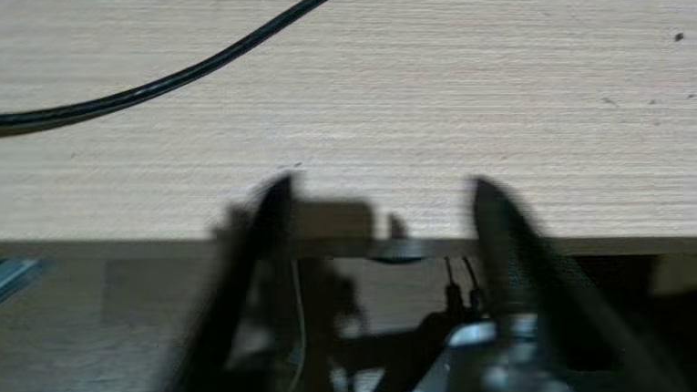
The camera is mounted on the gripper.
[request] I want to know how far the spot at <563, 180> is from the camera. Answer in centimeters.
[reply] Around 27.1 centimetres.
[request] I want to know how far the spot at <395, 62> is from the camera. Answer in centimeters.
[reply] Around 28.5 centimetres.
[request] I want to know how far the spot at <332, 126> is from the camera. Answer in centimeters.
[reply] Around 27.4 centimetres.
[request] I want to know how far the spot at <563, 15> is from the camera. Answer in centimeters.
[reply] Around 29.8 centimetres.
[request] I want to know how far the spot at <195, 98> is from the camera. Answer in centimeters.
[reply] Around 27.5 centimetres.
